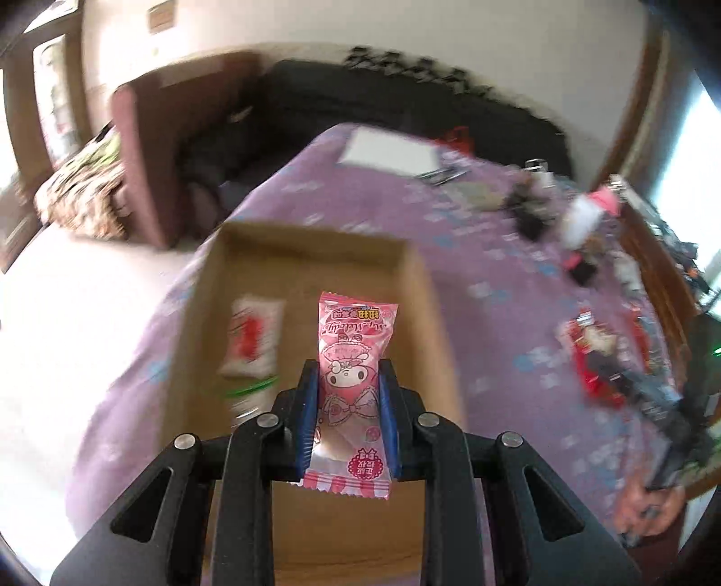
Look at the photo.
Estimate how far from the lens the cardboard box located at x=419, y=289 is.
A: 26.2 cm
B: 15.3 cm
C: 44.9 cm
A
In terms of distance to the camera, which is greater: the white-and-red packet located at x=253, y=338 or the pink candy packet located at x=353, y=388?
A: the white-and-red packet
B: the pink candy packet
A
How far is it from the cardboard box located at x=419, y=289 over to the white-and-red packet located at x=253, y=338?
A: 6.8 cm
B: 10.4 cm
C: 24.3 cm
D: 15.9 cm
D
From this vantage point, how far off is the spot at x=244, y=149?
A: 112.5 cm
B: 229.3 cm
A
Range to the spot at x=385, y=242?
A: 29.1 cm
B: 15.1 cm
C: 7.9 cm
A
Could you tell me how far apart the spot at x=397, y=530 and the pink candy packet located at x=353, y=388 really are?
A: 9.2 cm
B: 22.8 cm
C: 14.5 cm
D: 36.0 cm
C
